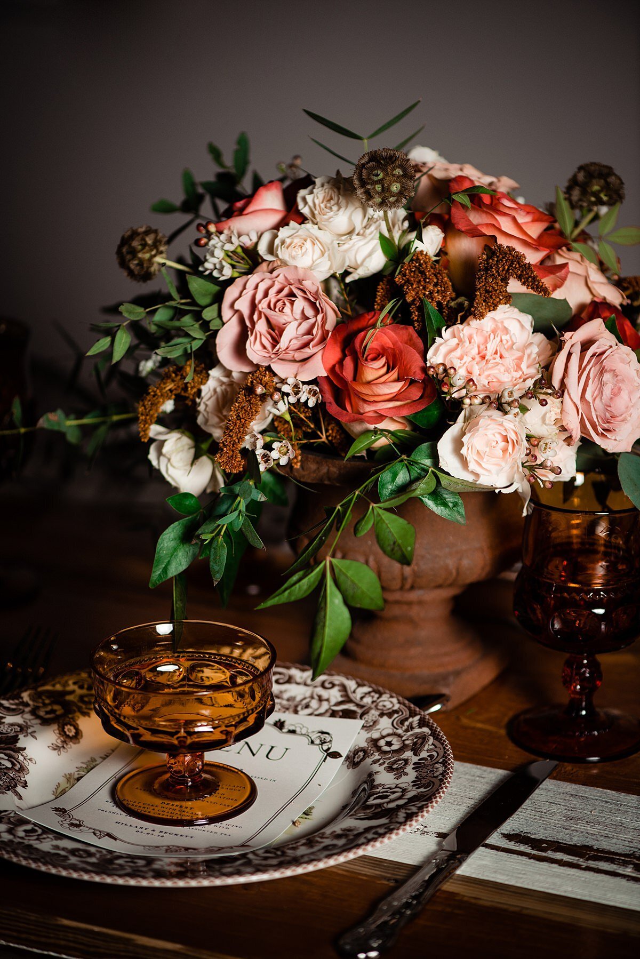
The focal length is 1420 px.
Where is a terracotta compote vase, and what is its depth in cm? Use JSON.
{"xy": [418, 588], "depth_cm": 92.9}
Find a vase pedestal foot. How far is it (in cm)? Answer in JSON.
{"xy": [433, 662], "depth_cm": 95.1}
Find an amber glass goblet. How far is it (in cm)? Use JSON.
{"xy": [184, 713], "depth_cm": 78.2}
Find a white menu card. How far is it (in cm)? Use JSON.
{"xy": [259, 756], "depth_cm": 83.1}
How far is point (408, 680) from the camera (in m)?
0.94
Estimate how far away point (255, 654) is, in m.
0.82
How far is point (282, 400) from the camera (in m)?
0.85
